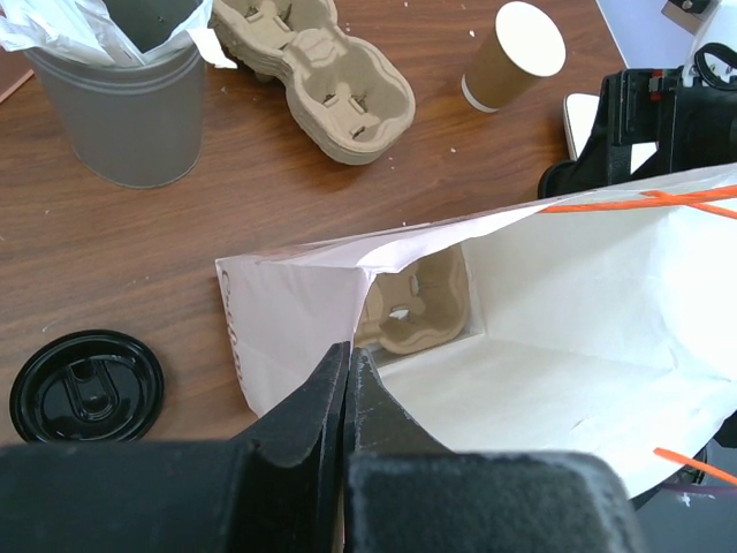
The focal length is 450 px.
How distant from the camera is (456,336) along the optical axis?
1.340ft

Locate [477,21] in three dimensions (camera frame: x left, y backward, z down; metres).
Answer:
(-0.132, -0.580, -0.337)

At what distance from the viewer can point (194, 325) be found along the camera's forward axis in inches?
14.64

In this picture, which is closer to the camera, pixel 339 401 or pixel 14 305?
pixel 339 401

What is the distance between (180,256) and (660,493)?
57.1cm

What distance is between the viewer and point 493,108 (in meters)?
0.54

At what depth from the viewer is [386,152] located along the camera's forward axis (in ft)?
1.58

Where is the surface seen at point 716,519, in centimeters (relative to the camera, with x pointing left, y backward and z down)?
(-40.4, -52.8, 28.3)

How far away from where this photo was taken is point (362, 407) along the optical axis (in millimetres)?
93

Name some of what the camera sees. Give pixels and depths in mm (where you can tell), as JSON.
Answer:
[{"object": "tan cup", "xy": [515, 55], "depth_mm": 455}, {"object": "white paper bag", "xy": [553, 312]}]

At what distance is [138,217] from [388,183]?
239 mm

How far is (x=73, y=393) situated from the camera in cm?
31.3

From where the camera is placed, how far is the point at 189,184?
397 mm

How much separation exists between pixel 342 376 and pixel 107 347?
0.934ft

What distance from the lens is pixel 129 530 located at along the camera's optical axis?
0.03 m

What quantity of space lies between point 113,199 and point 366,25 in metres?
0.34

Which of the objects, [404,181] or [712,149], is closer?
[712,149]

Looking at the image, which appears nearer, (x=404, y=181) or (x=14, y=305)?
(x=14, y=305)
